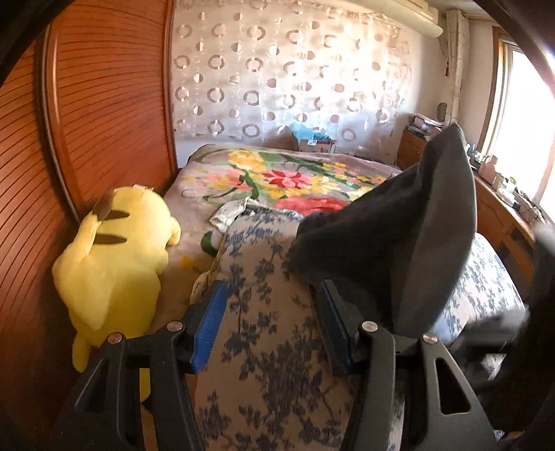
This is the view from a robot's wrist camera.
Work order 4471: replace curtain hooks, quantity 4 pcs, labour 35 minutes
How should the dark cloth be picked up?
Pinch a loose fold of it firmly and lift slowly so it doesn't drag the sheet underneath along.
Which is closer to where the photo was taken from, the bright floral blanket @ [284, 177] or point [284, 262]?
It looks like point [284, 262] is nearer.
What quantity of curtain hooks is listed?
4 pcs
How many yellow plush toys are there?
There is one yellow plush toy.
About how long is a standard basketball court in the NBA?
An NBA basketball court is 94 feet long, or about 28.7 metres.
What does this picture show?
It shows a bedroom with patterned bedding, a dark cloth being lifted, a yellow plush toy on the left, and a window with a patterned curtain, with black gripper parts in the foreground.
